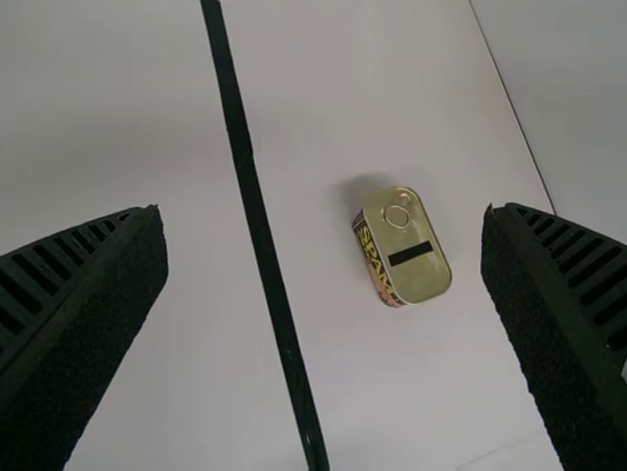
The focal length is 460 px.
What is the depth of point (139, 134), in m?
0.42
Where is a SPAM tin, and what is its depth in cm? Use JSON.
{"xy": [424, 277], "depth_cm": 38.9}
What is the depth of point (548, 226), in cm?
10.1
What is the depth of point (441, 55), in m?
0.54
